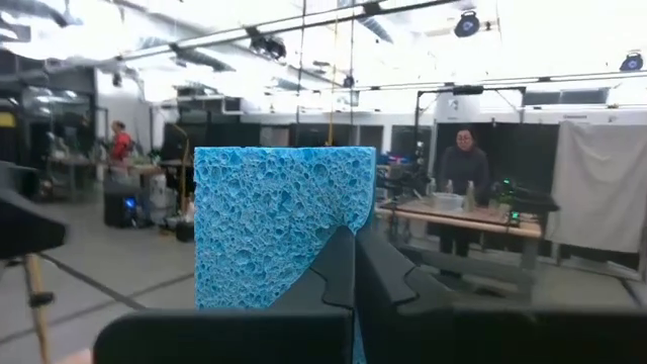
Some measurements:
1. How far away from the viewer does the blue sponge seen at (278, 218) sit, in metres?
0.110 m
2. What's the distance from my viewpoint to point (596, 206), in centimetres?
365.4 cm
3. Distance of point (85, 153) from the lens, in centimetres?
492.7 cm
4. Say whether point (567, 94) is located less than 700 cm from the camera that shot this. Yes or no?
yes
